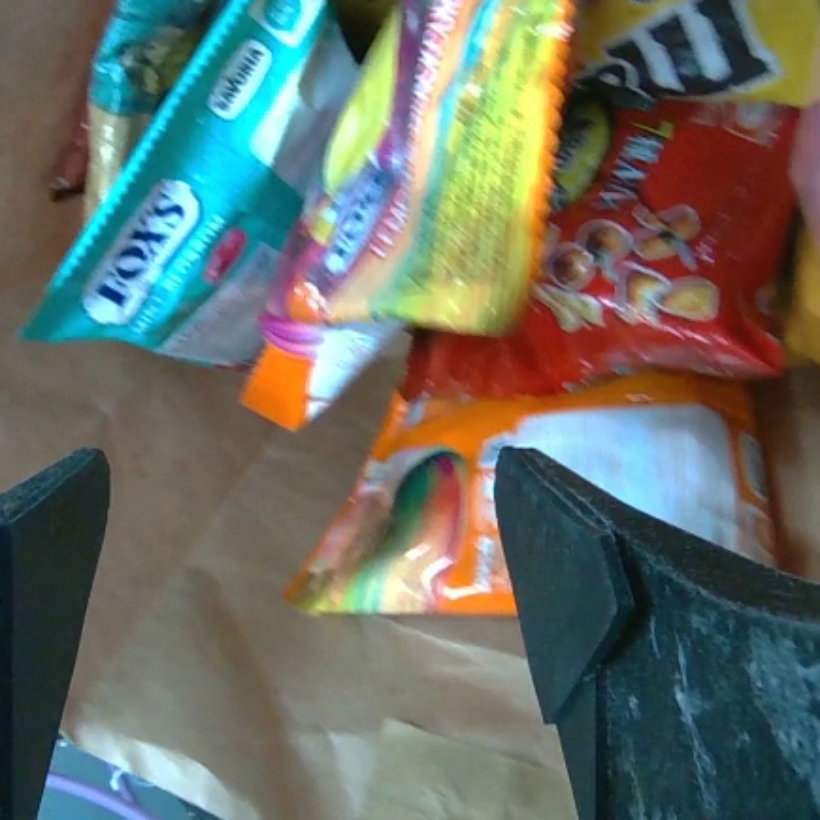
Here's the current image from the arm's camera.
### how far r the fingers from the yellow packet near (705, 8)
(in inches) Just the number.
5.3

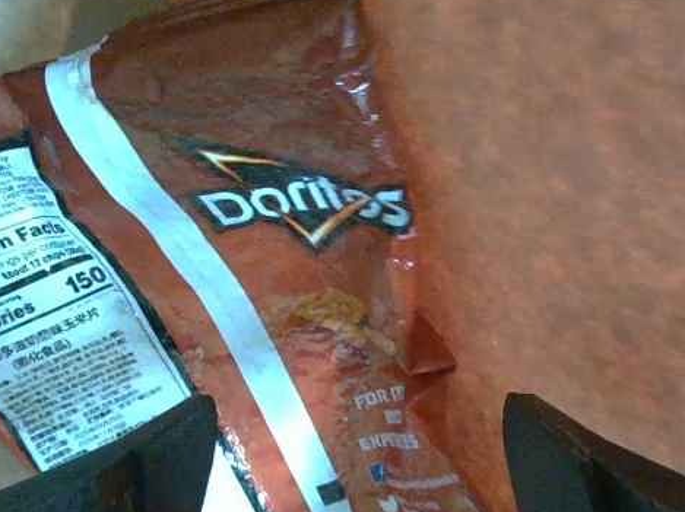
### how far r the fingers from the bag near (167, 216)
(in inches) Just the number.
3.2

